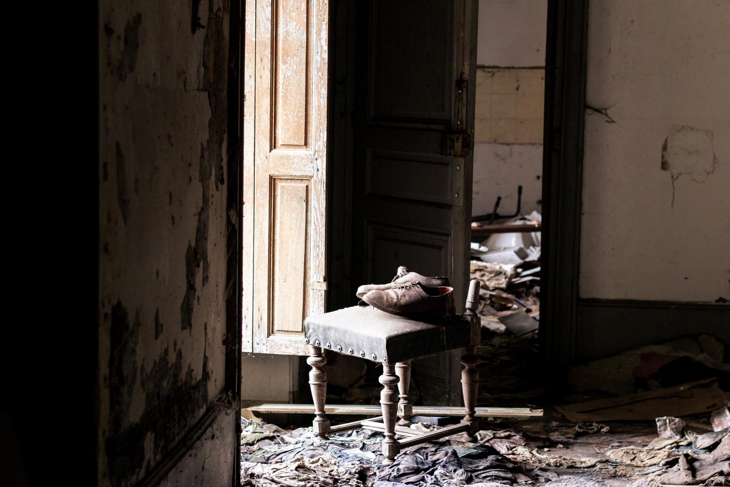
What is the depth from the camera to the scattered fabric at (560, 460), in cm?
341.8
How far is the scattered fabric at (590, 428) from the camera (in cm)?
389.6
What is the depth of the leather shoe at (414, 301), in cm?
321.5
